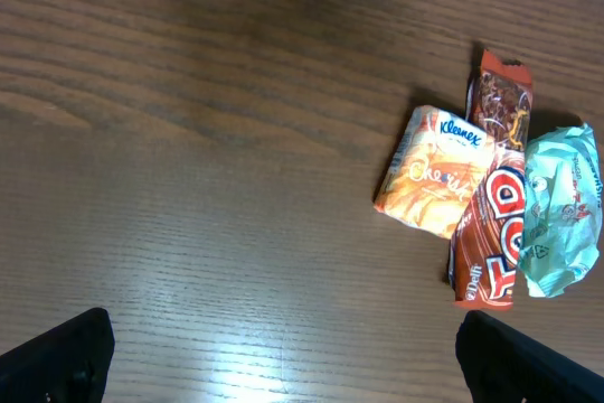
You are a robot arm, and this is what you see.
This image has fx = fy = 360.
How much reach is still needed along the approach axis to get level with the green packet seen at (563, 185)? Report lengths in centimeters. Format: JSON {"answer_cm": 14.9}
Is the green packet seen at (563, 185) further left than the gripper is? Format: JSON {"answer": false}
